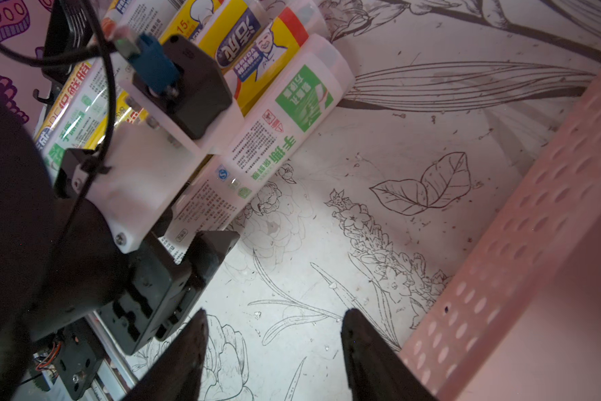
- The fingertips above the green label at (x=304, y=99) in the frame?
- No
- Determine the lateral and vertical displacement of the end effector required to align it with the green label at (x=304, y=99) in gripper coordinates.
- Right by 1.8 centimeters; up by 7.0 centimeters
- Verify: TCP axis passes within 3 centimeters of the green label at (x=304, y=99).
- No
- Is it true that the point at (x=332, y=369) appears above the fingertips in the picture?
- No
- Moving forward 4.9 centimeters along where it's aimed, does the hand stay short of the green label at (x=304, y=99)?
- Yes
